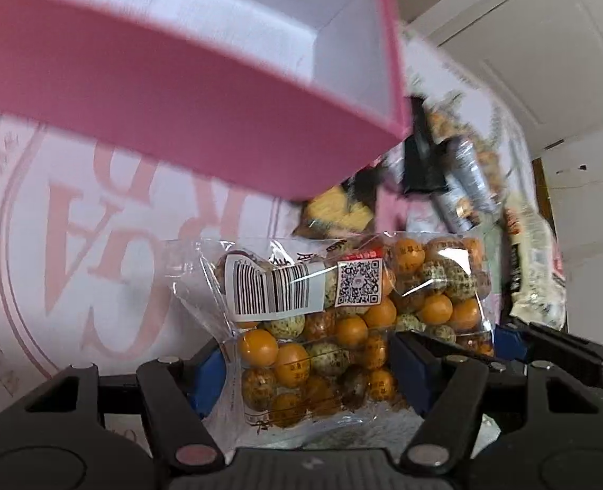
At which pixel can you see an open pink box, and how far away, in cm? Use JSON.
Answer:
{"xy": [178, 96], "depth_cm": 18.0}

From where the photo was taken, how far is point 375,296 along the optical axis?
15.7 centimetres

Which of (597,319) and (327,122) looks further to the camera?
(597,319)

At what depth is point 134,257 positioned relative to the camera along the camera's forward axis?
0.21 metres

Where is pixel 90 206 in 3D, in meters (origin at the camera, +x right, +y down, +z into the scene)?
(-0.122, -0.022, 0.206)

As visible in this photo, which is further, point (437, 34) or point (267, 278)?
point (437, 34)

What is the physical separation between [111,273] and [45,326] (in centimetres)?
4.9

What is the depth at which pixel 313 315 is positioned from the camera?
0.15 m

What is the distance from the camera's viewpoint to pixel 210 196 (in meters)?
0.25

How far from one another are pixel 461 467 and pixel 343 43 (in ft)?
1.09

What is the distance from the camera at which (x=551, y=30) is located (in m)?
1.07

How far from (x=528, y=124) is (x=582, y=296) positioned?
0.80 metres

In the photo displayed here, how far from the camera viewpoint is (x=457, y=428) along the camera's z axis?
0.07 metres

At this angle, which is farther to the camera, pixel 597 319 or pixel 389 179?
pixel 597 319

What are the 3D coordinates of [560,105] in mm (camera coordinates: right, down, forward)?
(1131, -615, 1382)

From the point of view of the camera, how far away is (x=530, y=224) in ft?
1.45

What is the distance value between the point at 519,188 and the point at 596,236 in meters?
1.27

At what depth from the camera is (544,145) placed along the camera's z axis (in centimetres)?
162.4
